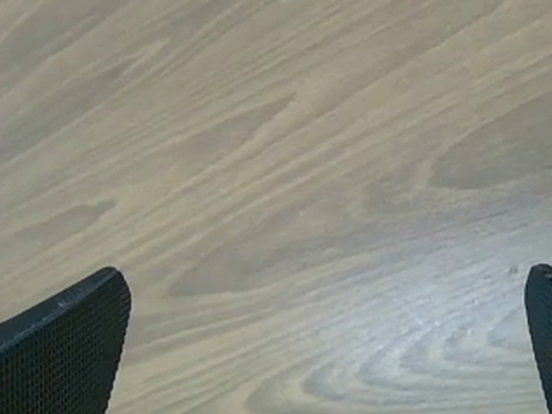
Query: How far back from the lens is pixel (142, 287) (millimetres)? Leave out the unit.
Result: 383
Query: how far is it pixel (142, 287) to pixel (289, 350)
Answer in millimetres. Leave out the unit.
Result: 106
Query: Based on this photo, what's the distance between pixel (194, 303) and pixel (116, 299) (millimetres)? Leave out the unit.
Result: 212
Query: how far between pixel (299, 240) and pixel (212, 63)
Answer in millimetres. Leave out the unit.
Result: 117
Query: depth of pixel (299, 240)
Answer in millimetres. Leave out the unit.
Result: 320
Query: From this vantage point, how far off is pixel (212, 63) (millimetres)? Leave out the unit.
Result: 374
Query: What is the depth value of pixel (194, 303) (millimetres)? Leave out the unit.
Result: 356
